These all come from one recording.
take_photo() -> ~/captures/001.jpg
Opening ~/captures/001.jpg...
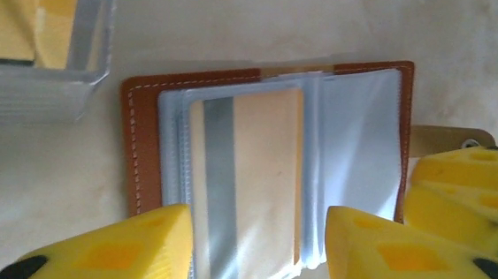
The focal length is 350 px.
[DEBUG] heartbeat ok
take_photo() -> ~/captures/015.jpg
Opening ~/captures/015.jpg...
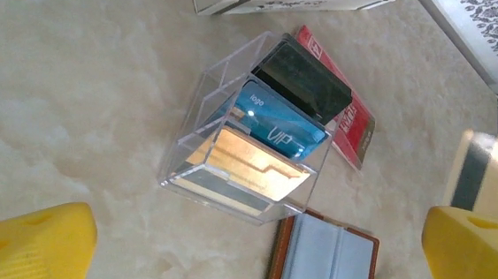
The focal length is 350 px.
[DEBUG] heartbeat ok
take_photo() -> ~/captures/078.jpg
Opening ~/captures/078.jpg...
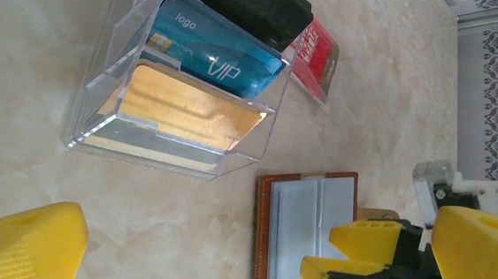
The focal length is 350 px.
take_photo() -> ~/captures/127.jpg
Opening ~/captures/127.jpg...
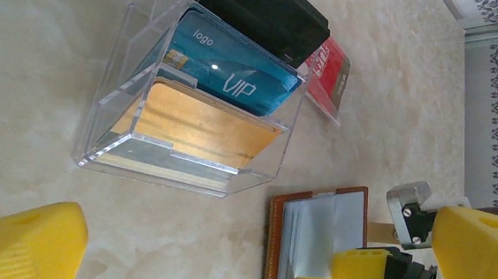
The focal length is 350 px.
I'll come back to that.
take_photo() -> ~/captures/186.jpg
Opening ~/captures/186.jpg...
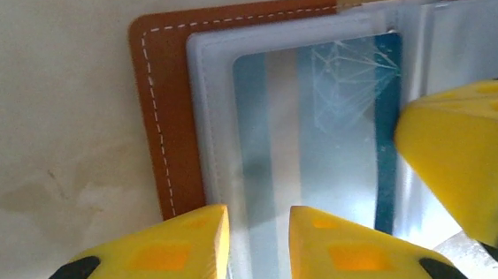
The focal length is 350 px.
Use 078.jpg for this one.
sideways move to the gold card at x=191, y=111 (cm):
left 3.7
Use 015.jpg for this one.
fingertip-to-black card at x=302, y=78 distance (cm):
17.5
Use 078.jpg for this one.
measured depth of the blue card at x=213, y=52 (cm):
19.4
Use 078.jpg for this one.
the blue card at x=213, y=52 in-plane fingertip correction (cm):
left 2.5 / up 0.8
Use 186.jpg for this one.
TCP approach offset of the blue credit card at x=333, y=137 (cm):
2.0
